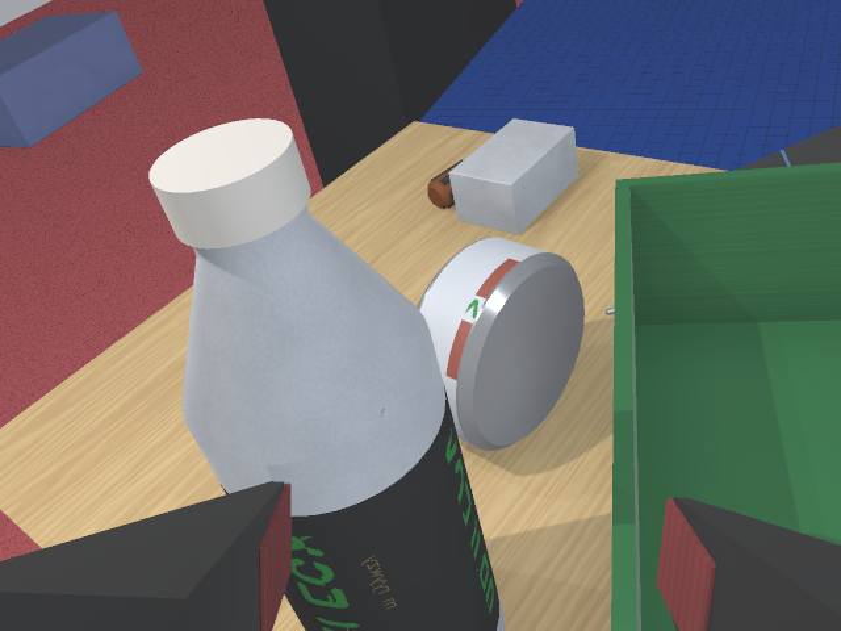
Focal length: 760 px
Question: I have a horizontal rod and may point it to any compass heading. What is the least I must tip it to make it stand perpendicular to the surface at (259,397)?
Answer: 26 degrees

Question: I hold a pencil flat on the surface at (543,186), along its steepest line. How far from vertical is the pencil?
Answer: 0 degrees

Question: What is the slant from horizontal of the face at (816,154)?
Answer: 47 degrees

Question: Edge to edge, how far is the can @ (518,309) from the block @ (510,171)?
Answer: 10.0 centimetres

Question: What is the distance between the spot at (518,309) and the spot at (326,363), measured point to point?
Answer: 13.9 centimetres

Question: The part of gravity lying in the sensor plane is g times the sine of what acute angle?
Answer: 52 degrees

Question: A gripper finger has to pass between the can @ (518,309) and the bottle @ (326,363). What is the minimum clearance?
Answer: 3.3 centimetres

